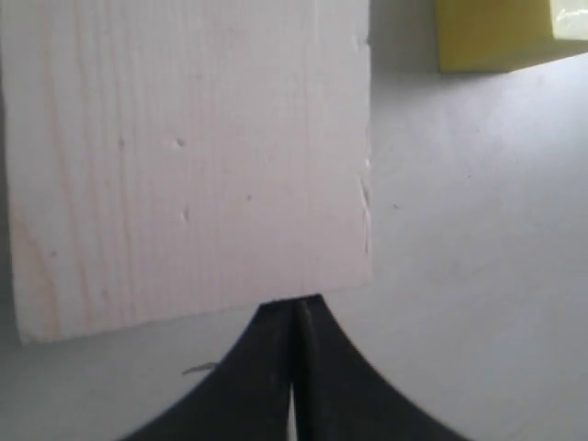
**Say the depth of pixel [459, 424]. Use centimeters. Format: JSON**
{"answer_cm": 25.0}

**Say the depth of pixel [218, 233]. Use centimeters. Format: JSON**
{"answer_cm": 9.1}

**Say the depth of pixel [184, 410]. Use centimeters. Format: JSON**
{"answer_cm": 6.5}

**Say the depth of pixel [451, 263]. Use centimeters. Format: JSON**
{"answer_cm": 24.6}

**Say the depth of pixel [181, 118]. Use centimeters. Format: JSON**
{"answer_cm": 8.5}

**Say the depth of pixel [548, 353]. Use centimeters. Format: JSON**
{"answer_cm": 28.6}

